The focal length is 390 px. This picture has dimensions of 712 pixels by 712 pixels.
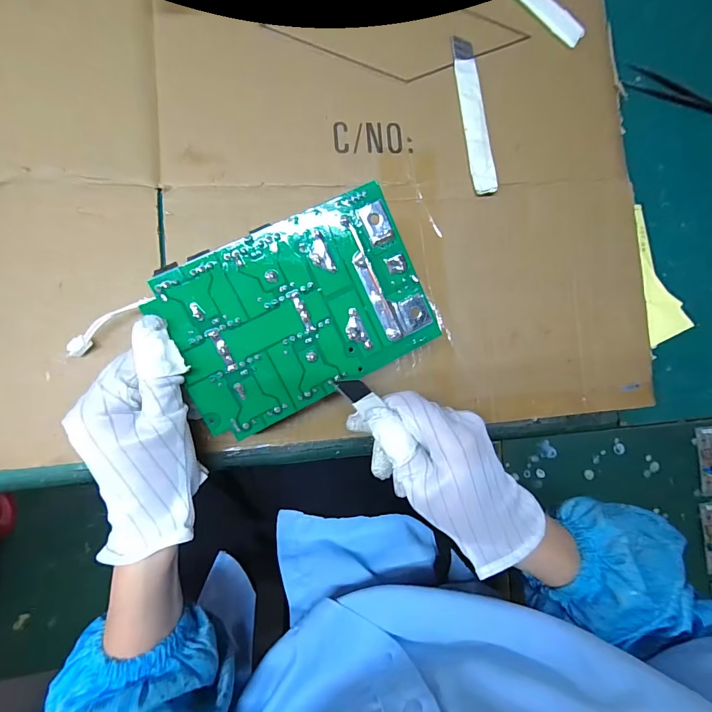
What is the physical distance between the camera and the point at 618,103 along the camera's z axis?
1.200 feet

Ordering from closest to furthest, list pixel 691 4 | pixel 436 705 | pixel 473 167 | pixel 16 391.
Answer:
pixel 436 705
pixel 16 391
pixel 473 167
pixel 691 4

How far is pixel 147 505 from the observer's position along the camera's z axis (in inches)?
8.80

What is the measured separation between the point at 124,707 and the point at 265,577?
0.155 meters

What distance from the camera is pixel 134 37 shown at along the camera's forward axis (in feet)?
1.000

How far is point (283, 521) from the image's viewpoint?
0.393 metres

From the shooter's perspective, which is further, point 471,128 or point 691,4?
point 691,4

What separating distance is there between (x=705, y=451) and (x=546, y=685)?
65.4 cm

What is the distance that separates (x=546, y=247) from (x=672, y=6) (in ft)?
2.742

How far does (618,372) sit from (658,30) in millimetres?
875

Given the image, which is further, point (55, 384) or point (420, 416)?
point (55, 384)

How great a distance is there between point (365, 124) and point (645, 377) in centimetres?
32.2

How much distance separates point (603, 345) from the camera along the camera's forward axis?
34.0 centimetres

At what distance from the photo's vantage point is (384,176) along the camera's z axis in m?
0.325

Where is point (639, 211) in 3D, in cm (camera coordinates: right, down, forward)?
(26.0, -13.3, 36.2)

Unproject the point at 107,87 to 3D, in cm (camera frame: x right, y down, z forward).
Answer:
(-18.9, -20.4, 30.0)

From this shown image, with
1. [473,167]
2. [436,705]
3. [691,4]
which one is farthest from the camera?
[691,4]

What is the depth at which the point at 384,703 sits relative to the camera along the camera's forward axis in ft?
0.723

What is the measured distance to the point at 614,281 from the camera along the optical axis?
0.347 m

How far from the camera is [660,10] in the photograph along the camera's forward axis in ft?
2.526

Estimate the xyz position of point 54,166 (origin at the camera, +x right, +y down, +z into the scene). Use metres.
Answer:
(-0.218, -0.137, 0.285)

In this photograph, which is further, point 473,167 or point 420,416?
point 473,167

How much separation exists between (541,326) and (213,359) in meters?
0.265
